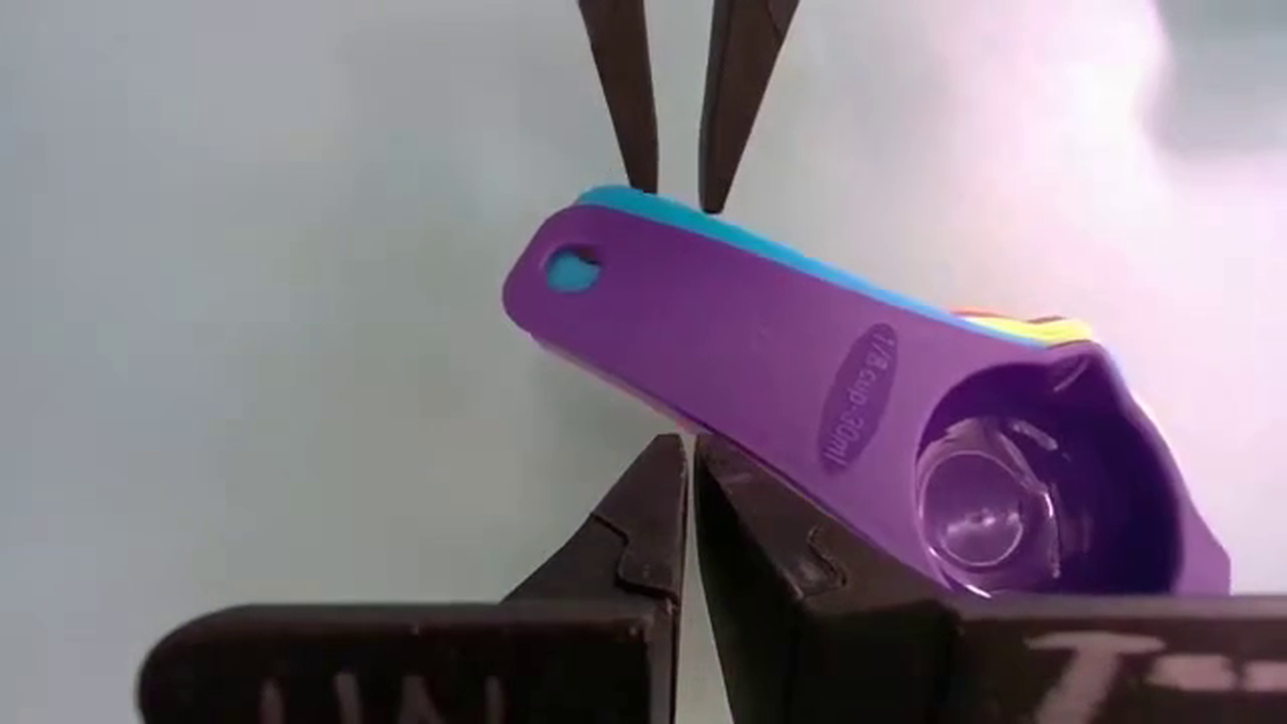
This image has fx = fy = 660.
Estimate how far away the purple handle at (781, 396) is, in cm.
12.0
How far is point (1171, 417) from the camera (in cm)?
20.5
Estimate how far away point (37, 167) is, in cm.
17.1
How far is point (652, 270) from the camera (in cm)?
12.5
